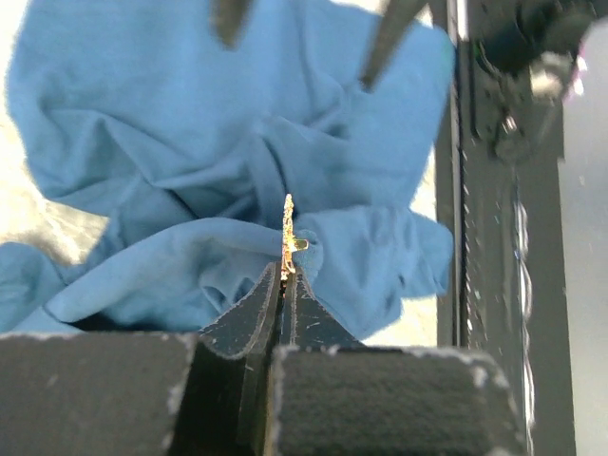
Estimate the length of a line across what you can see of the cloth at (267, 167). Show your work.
Physical span ≈ 37.4 cm
Edges: (28, 163), (422, 170)
Apparent span = √((422 − 28)² + (170 − 163)²) = 394 px
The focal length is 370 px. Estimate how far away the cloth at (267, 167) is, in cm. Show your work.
Distance from the camera = focal length × physical span / apparent span = 370 × 37.4 / 394 = 35.1 cm
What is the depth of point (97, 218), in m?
0.34
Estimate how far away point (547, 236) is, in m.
0.40
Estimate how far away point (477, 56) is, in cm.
40.5
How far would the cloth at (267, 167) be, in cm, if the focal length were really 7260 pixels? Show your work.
Distance from the camera = focal length × physical span / apparent span = 7260 × 37.4 / 394 = 689.1 cm
